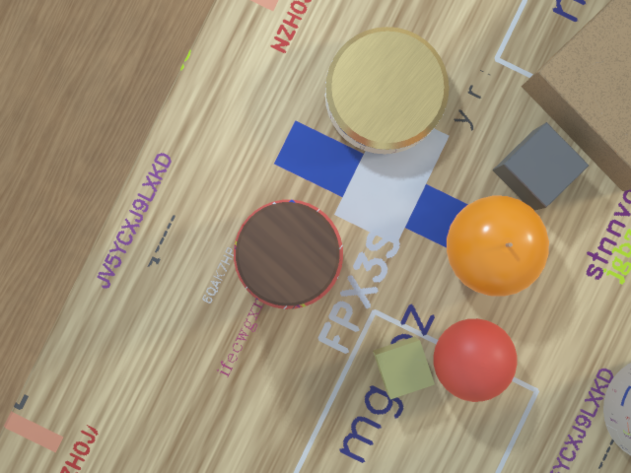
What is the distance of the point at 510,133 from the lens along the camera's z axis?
66.9cm

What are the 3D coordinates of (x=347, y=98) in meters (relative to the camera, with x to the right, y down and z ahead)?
(0.022, -0.095, 0.634)

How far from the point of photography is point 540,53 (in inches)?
26.40

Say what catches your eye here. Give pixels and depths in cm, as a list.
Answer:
- jar (288, 254): 55.6 cm
- can (385, 90): 63.4 cm

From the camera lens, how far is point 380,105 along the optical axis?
0.634 metres

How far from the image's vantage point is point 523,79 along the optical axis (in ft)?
2.198

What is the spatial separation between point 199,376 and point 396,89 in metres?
0.246

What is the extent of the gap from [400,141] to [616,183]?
6.42 inches

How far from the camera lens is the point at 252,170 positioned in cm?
66.7

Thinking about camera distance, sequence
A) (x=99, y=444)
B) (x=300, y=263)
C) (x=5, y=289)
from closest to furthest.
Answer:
(x=300, y=263) < (x=99, y=444) < (x=5, y=289)

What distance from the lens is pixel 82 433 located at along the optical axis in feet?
2.170

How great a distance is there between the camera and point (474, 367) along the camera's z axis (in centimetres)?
60.8

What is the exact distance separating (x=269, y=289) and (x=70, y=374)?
19.5 cm

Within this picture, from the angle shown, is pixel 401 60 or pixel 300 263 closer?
pixel 300 263

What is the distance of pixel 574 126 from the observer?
2.112 feet

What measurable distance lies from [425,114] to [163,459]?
30.6cm

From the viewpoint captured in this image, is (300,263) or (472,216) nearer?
(300,263)

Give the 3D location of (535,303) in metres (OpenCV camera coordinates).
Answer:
(0.158, 0.048, 0.666)
